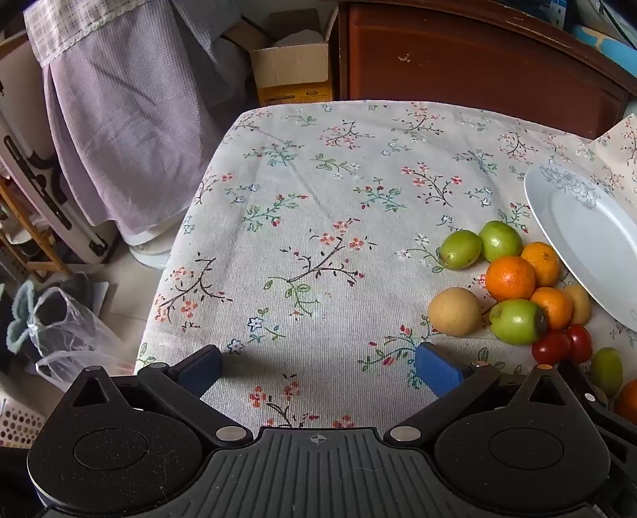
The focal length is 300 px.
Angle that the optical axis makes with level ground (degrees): 52
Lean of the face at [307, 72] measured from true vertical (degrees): 5
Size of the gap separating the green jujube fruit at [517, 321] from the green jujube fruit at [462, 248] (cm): 3.6
